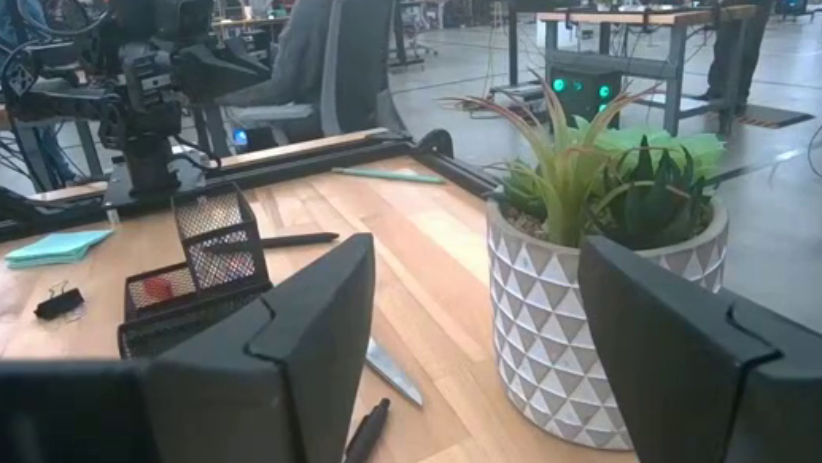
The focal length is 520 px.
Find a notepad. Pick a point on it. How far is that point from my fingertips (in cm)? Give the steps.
Where the fingertips would meet: pixel (479, 274), depth ~ 10.9 cm
Notepad: pixel (61, 249), depth ~ 55.5 cm
Ahead = object depth - fingertip depth = 55.5 - 10.9 = 44.6 cm
Right of the fingertips ~ -41.3 cm
Down from the fingertips ~ 4.9 cm
Total distance = sqrt(ahead**2 + right**2 + down**2) = sqrt(44.6**2 + (-41.3)**2 + 4.9**2) = 61.0 cm
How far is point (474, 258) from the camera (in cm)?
49.6
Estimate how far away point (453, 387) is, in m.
0.336
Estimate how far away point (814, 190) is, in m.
2.447
